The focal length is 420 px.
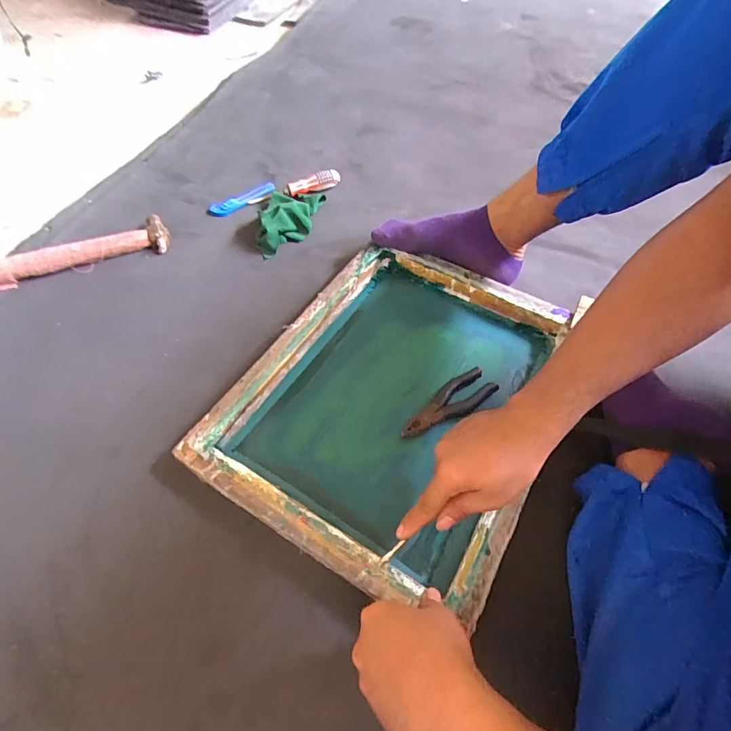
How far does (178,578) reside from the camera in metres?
0.424

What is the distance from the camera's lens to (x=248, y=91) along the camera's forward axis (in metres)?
0.934

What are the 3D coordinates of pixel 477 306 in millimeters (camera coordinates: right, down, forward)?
(173, -92, 644)

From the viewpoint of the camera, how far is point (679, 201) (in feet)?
2.246

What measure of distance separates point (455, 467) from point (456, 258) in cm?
39.2

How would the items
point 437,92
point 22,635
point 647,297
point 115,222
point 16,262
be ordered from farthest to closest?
point 437,92 > point 115,222 > point 16,262 > point 22,635 > point 647,297

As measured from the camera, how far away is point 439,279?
0.650m

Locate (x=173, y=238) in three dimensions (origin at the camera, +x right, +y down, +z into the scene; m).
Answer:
(-0.327, -0.217, 0.710)

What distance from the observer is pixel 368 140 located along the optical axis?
920mm

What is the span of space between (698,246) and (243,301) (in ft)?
1.797

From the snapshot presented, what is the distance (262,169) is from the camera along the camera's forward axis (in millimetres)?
840

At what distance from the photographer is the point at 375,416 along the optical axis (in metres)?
0.537

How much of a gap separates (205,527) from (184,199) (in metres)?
0.601

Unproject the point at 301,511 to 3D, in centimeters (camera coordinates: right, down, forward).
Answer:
(-6.7, 15.3, 43.6)

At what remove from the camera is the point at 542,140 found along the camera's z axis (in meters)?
0.968

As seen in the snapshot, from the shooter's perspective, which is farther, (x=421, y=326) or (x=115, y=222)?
(x=115, y=222)

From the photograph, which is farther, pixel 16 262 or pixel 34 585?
pixel 16 262

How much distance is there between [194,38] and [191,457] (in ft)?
4.230

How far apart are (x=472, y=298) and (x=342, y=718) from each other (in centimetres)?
53.1

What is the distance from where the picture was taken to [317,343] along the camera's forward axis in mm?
593

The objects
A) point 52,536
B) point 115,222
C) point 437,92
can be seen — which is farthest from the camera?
point 437,92

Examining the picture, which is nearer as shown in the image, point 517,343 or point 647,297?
point 647,297

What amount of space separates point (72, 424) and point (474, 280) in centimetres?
57.8
